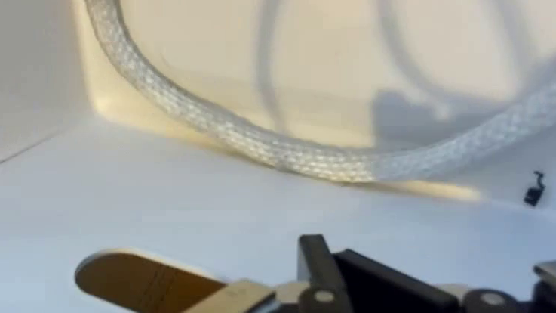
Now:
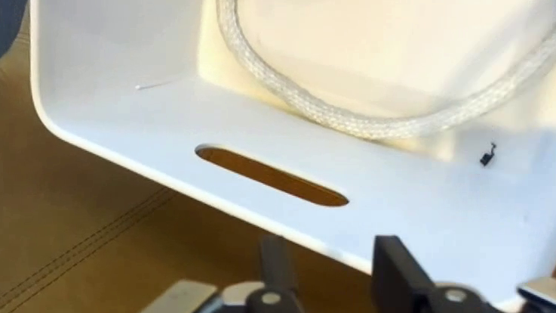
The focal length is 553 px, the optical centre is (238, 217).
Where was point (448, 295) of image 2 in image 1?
on the gripper
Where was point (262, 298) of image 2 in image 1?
on the gripper
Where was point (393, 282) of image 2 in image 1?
on the gripper
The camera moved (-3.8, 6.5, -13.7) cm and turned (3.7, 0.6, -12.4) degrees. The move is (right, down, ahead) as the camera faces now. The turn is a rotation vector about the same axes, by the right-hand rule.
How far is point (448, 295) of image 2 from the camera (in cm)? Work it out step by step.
Same point in image 1: it moves with the camera, so can't triangulate
Depth ≈ 12.7 cm
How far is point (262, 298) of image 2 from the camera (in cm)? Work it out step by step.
Same point in image 1: it moves with the camera, so can't triangulate
Depth ≈ 12.7 cm
